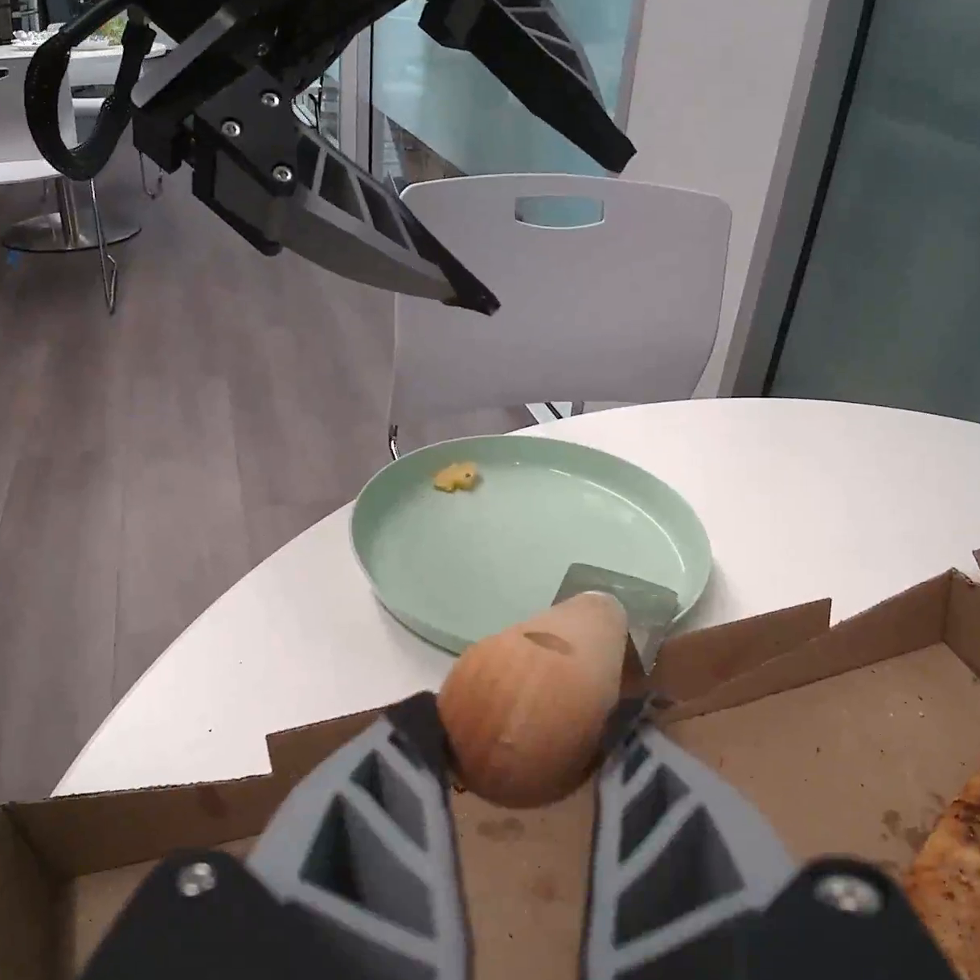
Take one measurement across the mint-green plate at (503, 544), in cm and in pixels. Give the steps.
Real span ≈ 18.4 cm
Edges: (355, 553), (704, 531)
Apparent span = √((704 − 355)² + (553 − 531)²) = 350 px
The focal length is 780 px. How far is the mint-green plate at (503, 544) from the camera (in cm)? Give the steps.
Depth = focal length × real span / apparent span = 780 × 18.4 / 350 = 41.0 cm
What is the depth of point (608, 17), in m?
1.705
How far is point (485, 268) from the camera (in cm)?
95.6
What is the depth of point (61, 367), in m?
2.172
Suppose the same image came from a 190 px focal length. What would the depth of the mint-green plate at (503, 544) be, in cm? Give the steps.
Depth = focal length × real span / apparent span = 190 × 18.4 / 350 = 10.0 cm
